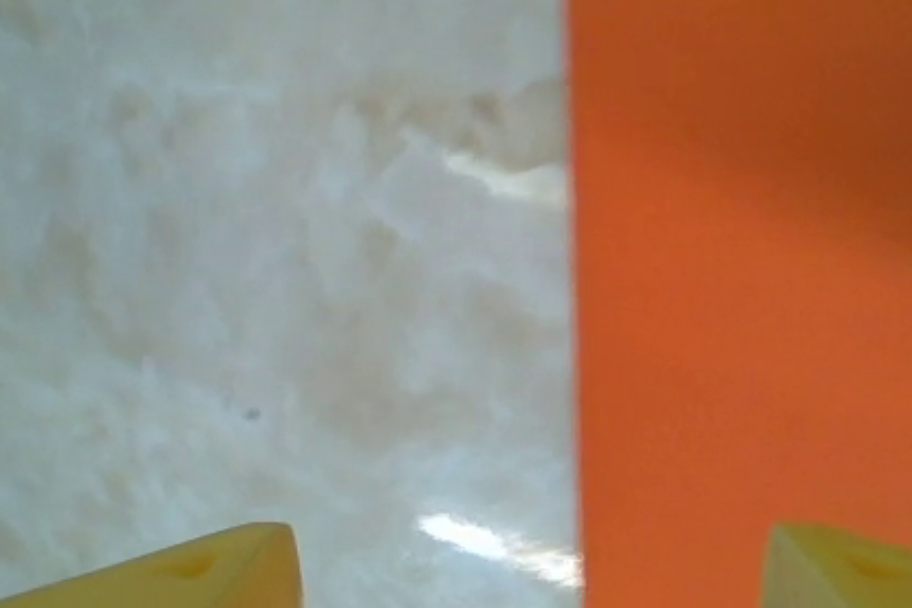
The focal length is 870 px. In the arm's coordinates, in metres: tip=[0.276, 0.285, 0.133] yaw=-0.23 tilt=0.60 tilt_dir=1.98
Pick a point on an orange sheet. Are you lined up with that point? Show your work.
Orange sheet: pixel (776, 71)
Spot straight below the gripper: (728, 392)
Gap right in the image ≈ 0.013 m
Gap up in the image ≈ 0.077 m
Image right, in the arm's axes = (cos(yaw), sin(yaw)) = (cos(-0.23), sin(-0.23)) = (0.974, -0.228)
Image up, in the arm's axes = (-sin(yaw), cos(yaw)) = (0.228, 0.974)
Move = gap right · image right + gap up · image up = 0.013 · (0.974, -0.228) + 0.077 · (0.228, 0.974) = (0.030, 0.072) m
New position = tip + move = (0.276, 0.285) + (0.030, 0.072) = (0.306, 0.357) m
Distance to move = √(0.030² + 0.072²) = 0.078 m
Lined up (within 0.02 m)? 0.078 ≥ 0.02, so no
